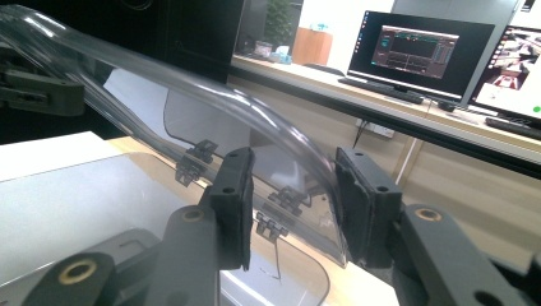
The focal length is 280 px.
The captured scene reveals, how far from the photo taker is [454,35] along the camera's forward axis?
4.272 feet

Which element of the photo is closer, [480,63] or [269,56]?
[480,63]

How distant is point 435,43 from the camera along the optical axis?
53.32 inches

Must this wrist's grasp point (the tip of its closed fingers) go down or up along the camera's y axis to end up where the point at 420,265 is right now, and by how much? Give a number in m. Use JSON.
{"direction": "down", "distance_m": 0.017}

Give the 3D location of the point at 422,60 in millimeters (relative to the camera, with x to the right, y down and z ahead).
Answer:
(779, -468, 1403)

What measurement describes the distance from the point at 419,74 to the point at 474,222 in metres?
0.75

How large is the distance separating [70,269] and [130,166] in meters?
0.26

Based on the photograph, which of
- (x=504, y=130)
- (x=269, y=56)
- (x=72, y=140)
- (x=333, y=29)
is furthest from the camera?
(x=333, y=29)

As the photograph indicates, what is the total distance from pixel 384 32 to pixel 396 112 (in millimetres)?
690

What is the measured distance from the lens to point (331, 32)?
3.80m

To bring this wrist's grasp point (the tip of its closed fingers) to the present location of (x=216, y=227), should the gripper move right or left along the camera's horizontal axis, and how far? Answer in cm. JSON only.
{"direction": "left", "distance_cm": 2.2}

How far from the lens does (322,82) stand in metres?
1.34

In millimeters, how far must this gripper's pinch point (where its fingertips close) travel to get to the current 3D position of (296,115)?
1381

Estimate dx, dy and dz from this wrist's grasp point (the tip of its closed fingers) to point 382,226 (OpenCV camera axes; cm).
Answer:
(2.1, 1.3, -3.9)

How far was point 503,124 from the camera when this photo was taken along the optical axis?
46.90 inches

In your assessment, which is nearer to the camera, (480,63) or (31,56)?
(31,56)

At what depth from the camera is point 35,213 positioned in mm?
230

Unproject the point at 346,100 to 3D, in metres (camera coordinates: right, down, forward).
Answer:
(0.275, -0.189, 1.000)

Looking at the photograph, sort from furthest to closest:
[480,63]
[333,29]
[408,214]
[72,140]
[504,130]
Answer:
[333,29], [480,63], [504,130], [72,140], [408,214]

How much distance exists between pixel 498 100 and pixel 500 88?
5.1cm

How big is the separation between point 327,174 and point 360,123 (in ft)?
4.14

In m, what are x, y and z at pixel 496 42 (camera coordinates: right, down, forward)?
(1.003, -0.485, 1.217)

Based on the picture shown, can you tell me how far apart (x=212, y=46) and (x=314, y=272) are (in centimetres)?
122.1

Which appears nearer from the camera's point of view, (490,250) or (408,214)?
(408,214)

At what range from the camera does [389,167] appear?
1.28m

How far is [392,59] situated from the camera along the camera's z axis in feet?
4.88

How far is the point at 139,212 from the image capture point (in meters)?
0.32
